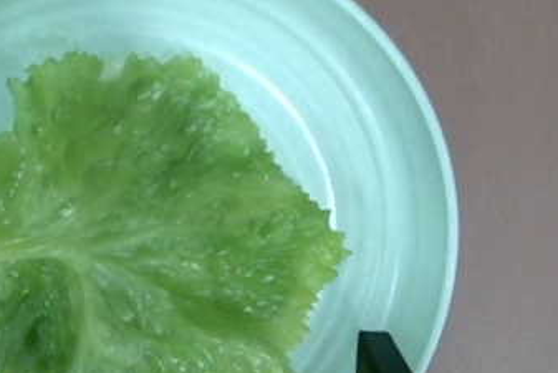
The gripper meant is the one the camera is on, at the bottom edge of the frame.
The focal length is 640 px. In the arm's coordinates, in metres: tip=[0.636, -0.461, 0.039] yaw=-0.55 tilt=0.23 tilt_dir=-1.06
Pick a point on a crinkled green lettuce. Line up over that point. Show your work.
Crinkled green lettuce: pixel (139, 262)
Where the gripper would land: (156, 321)
Error right in the picture ≈ -0.004 m
Error up in the picture ≈ 0.018 m
Picture right, in the arm's axes = (cos(yaw), sin(yaw)) = (cos(-0.55), sin(-0.55)) = (0.853, -0.523)
Picture up, in the arm's axes = (-sin(yaw), cos(yaw)) = (0.523, 0.853)
Move = error right × picture right + error up × picture up = -0.004 × (0.853, -0.523) + 0.018 × (0.523, 0.853) = (0.006, 0.017) m
Goal = tip + move = (0.636, -0.461) + (0.006, 0.017) = (0.642, -0.444) m
Distance to move = √(0.006² + 0.017²) = 0.018 m
Lined up already (within 0.02 m)? 0.018 < 0.02, so yes
